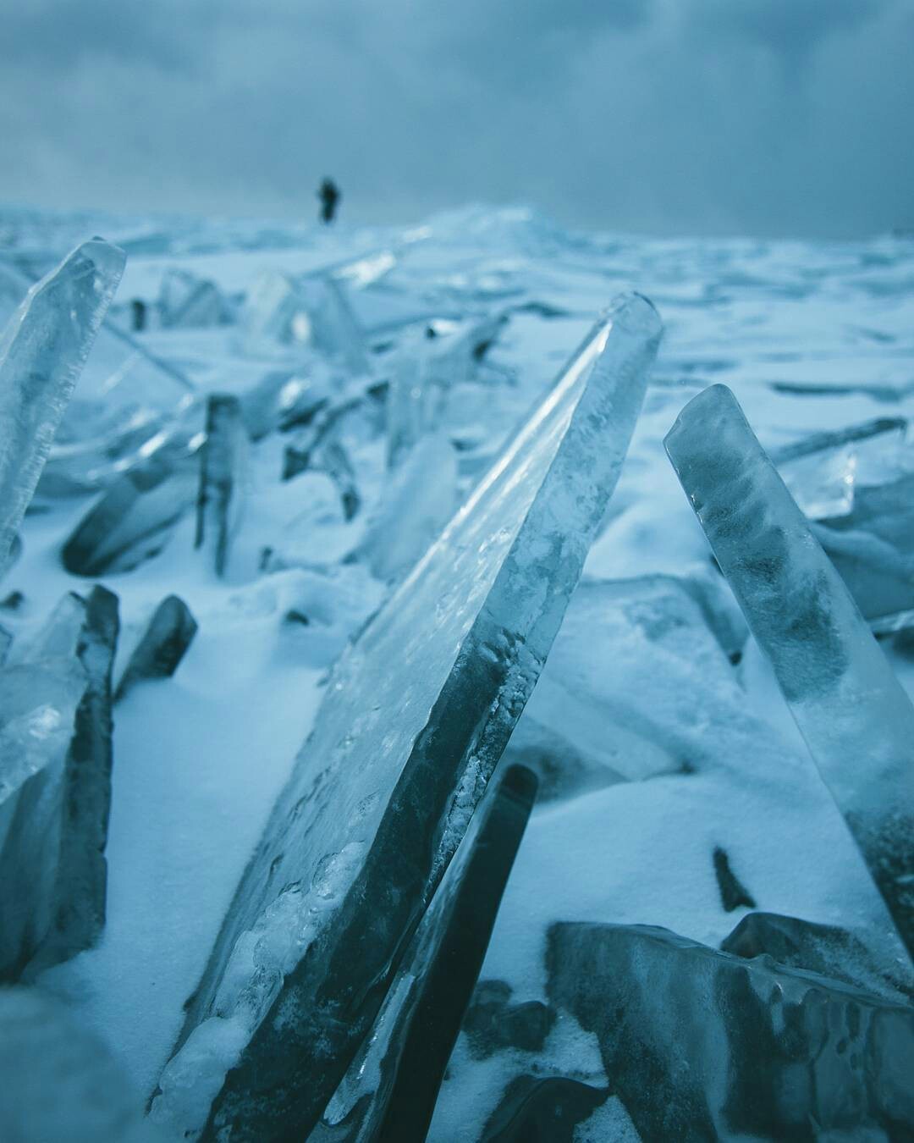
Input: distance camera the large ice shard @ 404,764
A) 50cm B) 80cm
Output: A)
